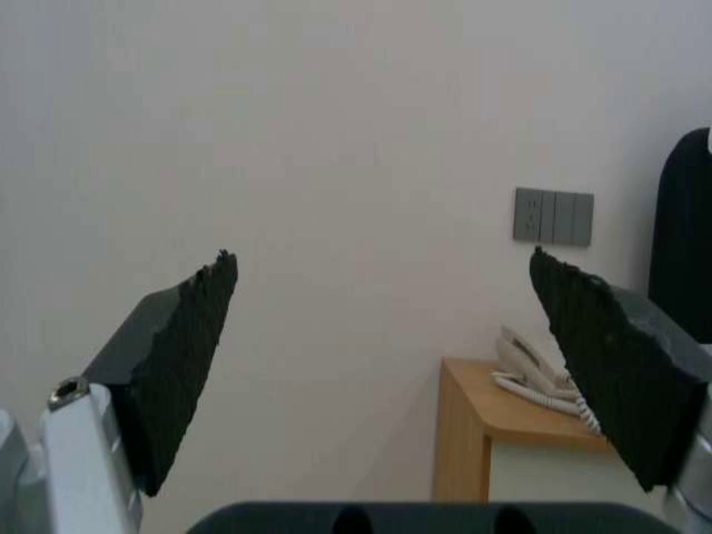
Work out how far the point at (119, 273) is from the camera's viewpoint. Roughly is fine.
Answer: 32 inches
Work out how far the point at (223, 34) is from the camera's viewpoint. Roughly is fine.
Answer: 31 inches
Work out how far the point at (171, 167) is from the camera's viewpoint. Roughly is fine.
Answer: 32 inches
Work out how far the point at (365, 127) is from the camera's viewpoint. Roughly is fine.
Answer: 31 inches
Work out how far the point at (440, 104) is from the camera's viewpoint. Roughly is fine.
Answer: 31 inches
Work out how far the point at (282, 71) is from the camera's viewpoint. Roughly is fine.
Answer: 31 inches
